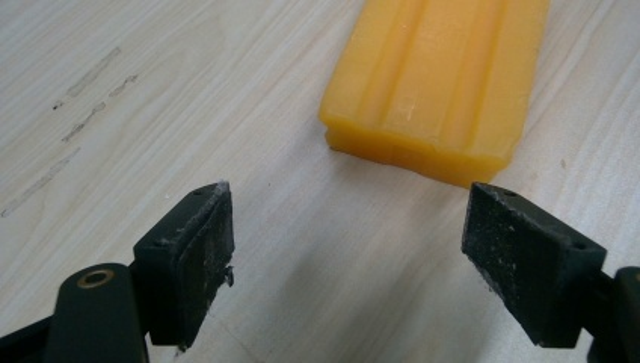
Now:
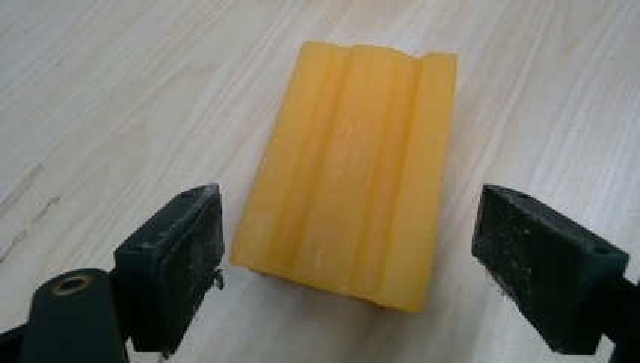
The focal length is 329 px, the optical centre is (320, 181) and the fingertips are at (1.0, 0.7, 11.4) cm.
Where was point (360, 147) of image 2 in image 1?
[453, 21]
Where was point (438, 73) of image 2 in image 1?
out of view
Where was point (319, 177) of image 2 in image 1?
[411, 46]
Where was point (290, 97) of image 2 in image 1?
out of view
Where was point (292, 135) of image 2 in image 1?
[383, 10]
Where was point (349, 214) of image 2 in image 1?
[441, 77]
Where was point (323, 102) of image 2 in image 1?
out of view
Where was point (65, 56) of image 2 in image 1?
out of view
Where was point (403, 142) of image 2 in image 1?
[498, 19]
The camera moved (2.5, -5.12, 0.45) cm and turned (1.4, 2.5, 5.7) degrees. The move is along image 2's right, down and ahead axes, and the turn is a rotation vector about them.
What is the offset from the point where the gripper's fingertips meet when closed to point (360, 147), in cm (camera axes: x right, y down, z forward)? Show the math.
In image 1: (453, 21)
Lens distortion: small
Without the rotation = (453, 21) rotated by (-1.4, -2.5, -5.7) degrees = (420, 22)
Parallax in y = 22 - 147 = -125 px
Pixels from centre = 22 - 181 = -159 px
Depth = (focal length · move down - pixels from centre · move ahead) / parallax = (329 · (-5.12) - (-159) · 0.45) / (-125) = (-1684.48 - (-71.55)) / (-125) = -1612.93 / (-125) = 12.9 cm
Right of the camera = (x - centre x) · depth / focal length = (360 - 320) · 12.9 / 329 = 1.6 cm
Down from the camera = (y - centre y) · depth / focal length = (147 - 181) · 12.9 / 329 = -1.3 cm
Offset = (right, down, depth) - fingertips = (1.6, -1.3, 12.9) - (1.0, 0.7, 11.4) = (0.6, -2.0, 1.5) cm
Between the fingers? no
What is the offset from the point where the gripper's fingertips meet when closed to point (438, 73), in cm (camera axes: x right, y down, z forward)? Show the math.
In image 1: out of view, so can't triangulate
Depth by eye ≈ 13.7 cm
Right of the camera = (x - centre x) · depth / focal length = (438 - 320) · 13.7 / 329 = 4.9 cm
Down from the camera = (y - centre y) · depth / focal length = (73 - 181) · 13.7 / 329 = -4.5 cm
Offset = (right, down, depth) - fingertips = (4.9, -4.5, 13.7) - (1.0, 0.7, 11.4) = (3.9, -5.2, 2.3) cm
Between the fingers? no
